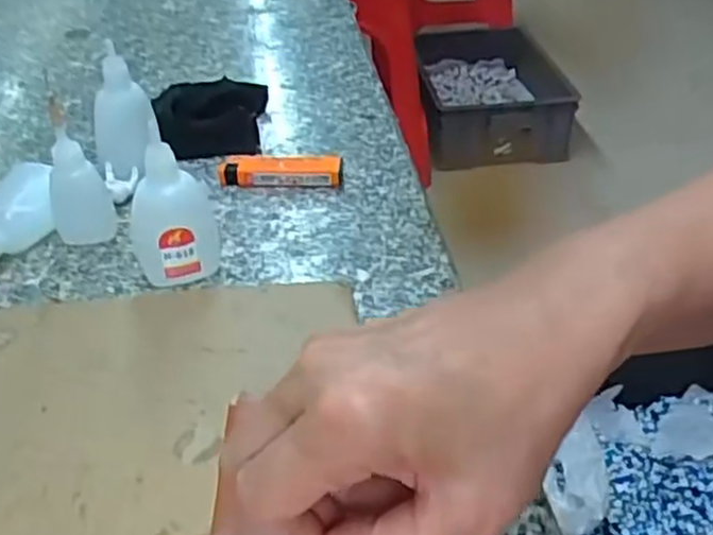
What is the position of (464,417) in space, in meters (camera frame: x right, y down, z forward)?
(0.031, 0.042, 0.221)

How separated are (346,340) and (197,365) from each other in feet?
0.497

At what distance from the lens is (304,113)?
1.955ft

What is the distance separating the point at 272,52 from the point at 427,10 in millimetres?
1836

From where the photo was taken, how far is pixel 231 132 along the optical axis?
0.558m

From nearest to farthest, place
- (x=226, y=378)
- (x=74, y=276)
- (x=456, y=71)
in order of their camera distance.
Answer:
(x=226, y=378), (x=74, y=276), (x=456, y=71)

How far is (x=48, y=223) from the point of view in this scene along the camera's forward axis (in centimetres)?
45.6

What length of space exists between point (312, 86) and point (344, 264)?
0.245 metres

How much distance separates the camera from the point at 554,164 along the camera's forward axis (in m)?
2.052

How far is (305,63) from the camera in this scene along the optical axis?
67.8cm

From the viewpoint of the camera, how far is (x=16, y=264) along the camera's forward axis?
1.465 ft

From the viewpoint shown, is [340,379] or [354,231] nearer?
[340,379]

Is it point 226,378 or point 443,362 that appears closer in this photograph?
point 443,362

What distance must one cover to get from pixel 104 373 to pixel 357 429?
7.52 inches

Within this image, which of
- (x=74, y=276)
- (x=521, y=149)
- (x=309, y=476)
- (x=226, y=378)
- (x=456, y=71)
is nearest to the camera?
(x=309, y=476)

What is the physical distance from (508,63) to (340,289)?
202.1cm

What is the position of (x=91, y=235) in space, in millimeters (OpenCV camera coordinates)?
(-160, -20, 466)

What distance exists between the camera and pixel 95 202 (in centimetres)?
46.6

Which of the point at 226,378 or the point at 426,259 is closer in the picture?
the point at 226,378

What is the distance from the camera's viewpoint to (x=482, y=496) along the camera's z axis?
228 mm

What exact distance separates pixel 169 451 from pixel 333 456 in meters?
0.137

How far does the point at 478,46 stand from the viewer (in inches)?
92.62

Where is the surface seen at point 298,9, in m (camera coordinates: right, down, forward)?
(-0.059, -0.262, 0.789)
